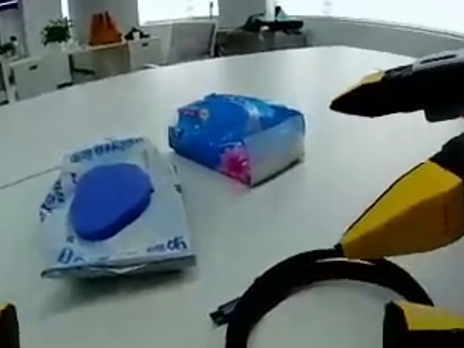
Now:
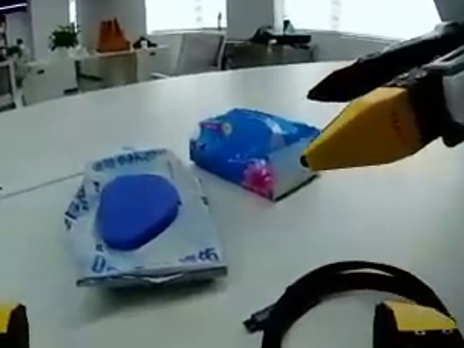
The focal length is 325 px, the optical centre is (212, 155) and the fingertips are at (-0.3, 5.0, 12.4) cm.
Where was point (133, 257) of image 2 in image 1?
[102, 247]
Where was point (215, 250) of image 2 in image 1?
[183, 239]
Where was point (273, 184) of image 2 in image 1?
[250, 169]
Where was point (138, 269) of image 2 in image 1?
[103, 259]
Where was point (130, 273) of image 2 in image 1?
[95, 264]
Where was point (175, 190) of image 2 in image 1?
[148, 179]
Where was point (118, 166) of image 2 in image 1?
[95, 156]
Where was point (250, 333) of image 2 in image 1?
[216, 326]
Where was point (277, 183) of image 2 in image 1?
[255, 168]
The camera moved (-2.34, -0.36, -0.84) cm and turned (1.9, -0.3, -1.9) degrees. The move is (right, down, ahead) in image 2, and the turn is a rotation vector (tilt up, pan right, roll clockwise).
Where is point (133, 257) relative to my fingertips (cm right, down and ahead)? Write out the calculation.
Match in image 1: (102, 247)
Lens distortion: too large to triangulate
Depth ≈ 22.8 cm
Right of the camera ≈ -5.8 cm
Down from the camera ≈ 7.5 cm
Offset = (right, down, depth) − fingertips = (-5.8, 7.5, 22.8) − (-0.3, 5.0, 12.4) = (-5.5, 2.5, 10.4) cm
Would the fingertips close on that exact spot? no
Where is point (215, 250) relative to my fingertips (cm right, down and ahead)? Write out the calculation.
Match in image 1: (183, 239)
Lens distortion: small
Without the rotation = (183, 239) rotated by (-1.9, 0.3, 1.9) degrees = (181, 250)
Parallax in x = 181 − 215 = -34 px
Pixels from centre = 181 − 212 = -31 px
Depth = (focal length × move right − pixels from centre × move ahead) ÷ parallax = (325 × (-2.34) − (-31) × (-0.84)) ÷ (-34) = (-760.5 − 26.04) ÷ (-34) = -786.54 ÷ (-34) = 23.1 cm
Right of the camera = (x − centre x) × depth ÷ focal length = (215 − 212) × 23.1 ÷ 325 = 0.2 cm
Down from the camera = (y − centre y) × depth ÷ focal length = (250 − 155) × 23.1 ÷ 325 = 6.8 cm
Offset = (right, down, depth) − fingertips = (0.2, 6.8, 23.1) − (-0.3, 5.0, 12.4) = (0.5, 1.8, 10.7) cm
Would the fingertips close on that exact spot? no
